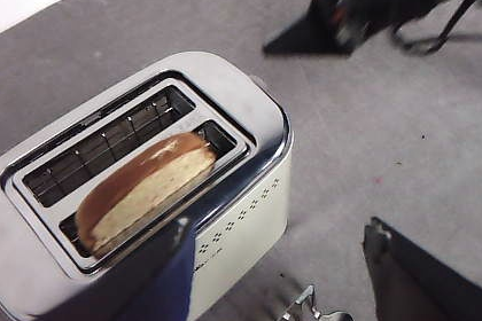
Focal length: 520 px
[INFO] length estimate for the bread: 10 centimeters
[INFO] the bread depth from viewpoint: 34 centimeters
